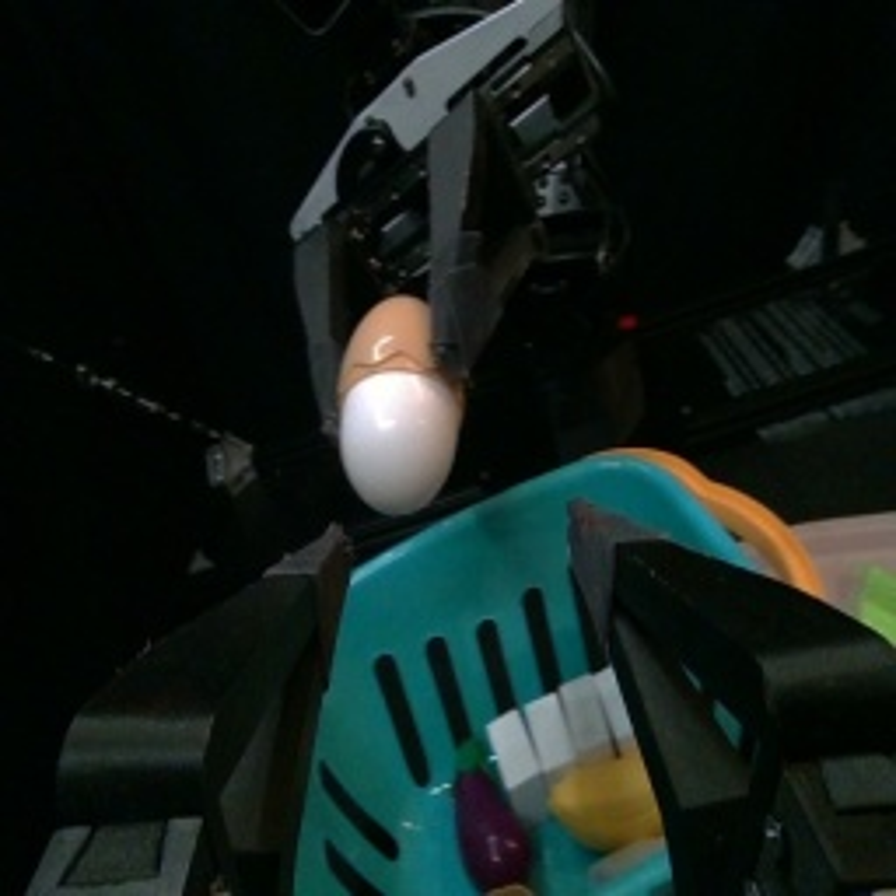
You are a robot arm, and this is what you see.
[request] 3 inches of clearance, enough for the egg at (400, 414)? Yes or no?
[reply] Yes.
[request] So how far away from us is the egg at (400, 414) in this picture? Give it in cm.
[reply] 17.5 centimetres.
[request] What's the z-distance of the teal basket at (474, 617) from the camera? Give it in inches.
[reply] 13.6 inches.
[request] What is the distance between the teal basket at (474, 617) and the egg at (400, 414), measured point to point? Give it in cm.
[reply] 19.5 centimetres.
